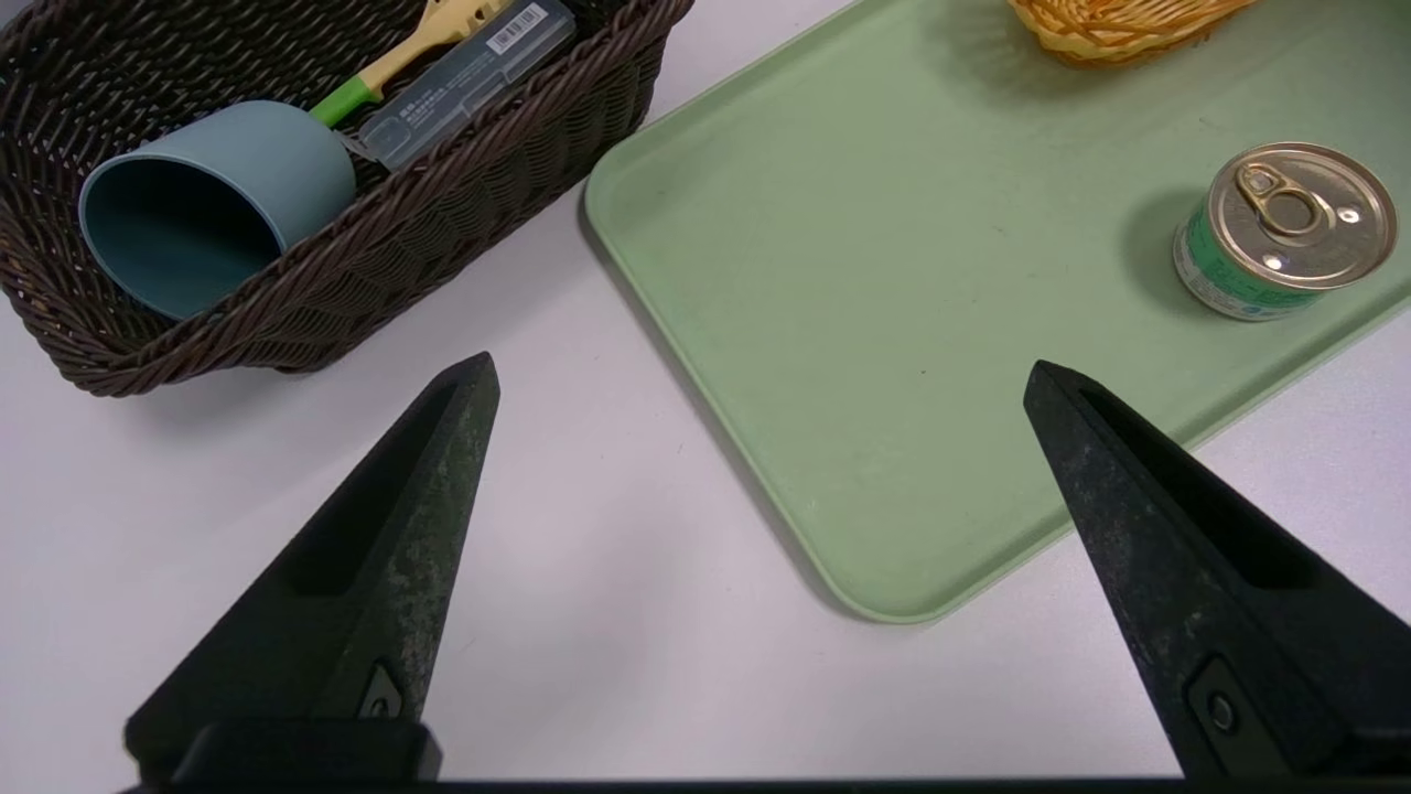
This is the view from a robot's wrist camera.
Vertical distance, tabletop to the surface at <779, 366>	0.0 centimeters
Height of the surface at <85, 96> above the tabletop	8.3 centimeters
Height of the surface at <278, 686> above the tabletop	24.8 centimeters
